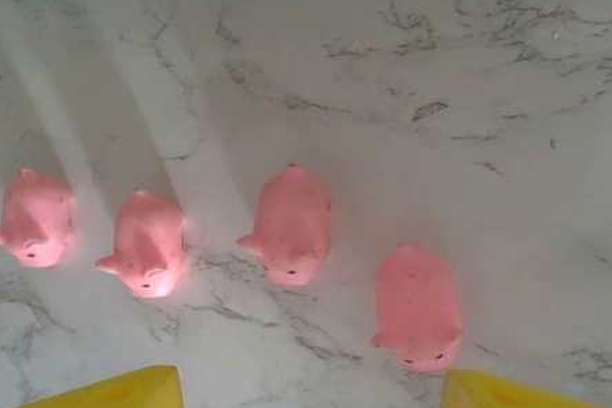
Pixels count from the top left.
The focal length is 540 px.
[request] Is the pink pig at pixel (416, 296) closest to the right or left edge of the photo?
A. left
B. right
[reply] B
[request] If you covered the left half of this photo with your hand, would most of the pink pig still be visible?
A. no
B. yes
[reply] B
